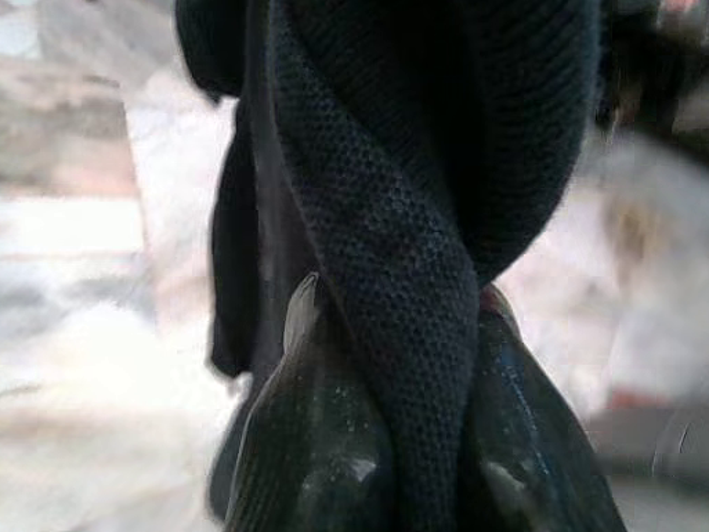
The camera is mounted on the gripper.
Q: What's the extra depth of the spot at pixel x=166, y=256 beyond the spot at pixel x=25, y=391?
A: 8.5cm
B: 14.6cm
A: B
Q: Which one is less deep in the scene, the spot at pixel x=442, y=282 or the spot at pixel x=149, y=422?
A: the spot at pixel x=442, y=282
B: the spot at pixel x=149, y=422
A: A
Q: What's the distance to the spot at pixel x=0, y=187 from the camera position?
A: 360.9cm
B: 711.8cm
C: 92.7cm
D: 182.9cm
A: C
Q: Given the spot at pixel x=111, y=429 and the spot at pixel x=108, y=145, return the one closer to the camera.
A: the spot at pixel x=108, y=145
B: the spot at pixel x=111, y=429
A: B
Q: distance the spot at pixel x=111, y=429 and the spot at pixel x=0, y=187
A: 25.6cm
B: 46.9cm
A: B
